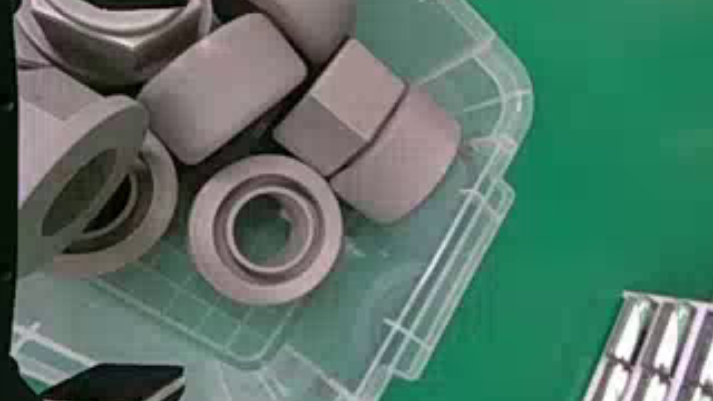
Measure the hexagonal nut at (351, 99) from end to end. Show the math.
True size ≈ 8.5 cm
Opposite edges: (304, 159), (382, 62)
Apparent size = sqrt((382 - 304)^2 + (159 - 62)^2) = 124 px
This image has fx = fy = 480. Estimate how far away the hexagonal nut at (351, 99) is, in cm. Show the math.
Depth = focal length * true size / apparent size = 480 * 8.5 / 124 = 32.9 cm
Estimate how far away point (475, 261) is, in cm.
29.6
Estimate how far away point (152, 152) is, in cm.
28.2
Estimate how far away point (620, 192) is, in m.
0.562
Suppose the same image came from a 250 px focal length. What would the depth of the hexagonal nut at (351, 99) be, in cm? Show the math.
Depth = focal length * true size / apparent size = 250 * 8.5 / 124 = 17.1 cm
